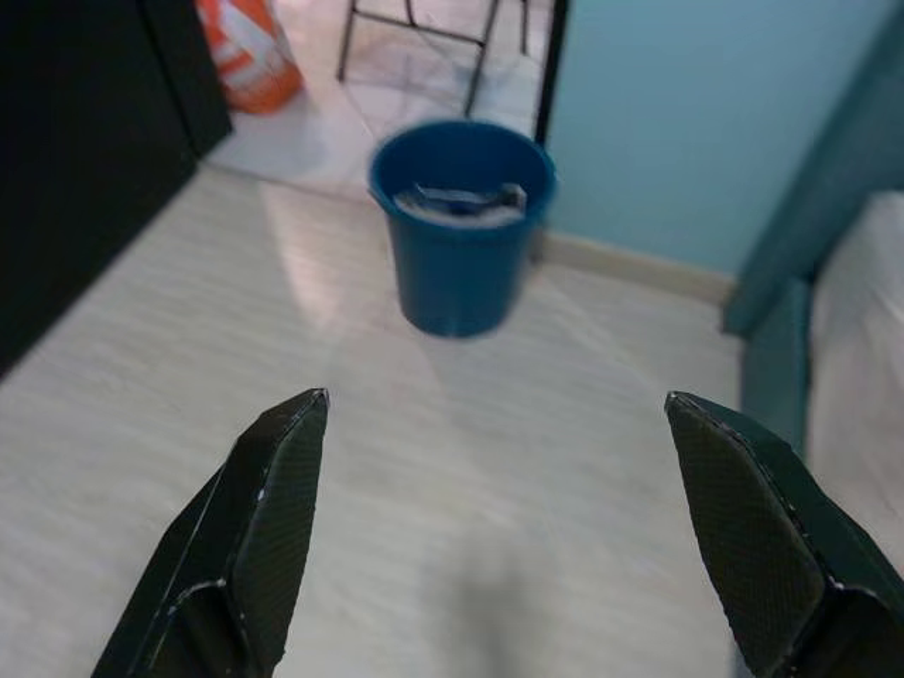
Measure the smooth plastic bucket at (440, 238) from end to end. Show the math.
Actual size ≈ 34.4 cm
Edge pixels: (410, 323), (482, 122)
Apparent size = √((482 − 410)² + (323 − 122)²) = 214 px
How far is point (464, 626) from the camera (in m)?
0.70
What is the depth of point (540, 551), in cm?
76.3
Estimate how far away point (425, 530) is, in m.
0.78
